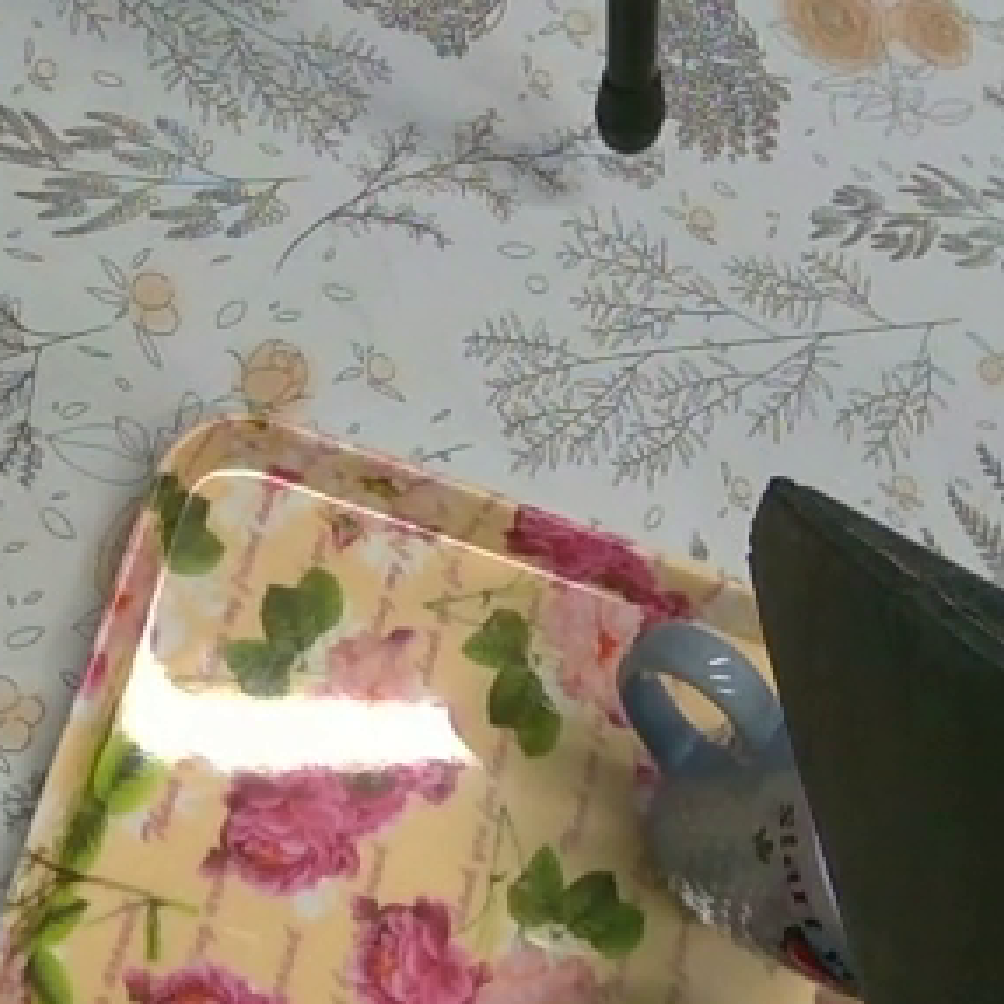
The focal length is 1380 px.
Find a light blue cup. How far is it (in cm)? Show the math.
Position in the image: (732, 844)
Edges: (670, 623), (764, 949)
Apparent span = √((764 - 670)² + (949 - 623)²) = 339 px
Physical span ≈ 7.1 cm
Distance = focal length · physical span / apparent span = 1380 · 7.1 / 339 = 28.9 cm
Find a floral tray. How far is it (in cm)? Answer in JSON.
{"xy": [337, 914], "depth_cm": 31.6}
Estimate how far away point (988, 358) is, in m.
0.434
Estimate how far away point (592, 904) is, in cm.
33.5
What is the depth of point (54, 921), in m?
0.299
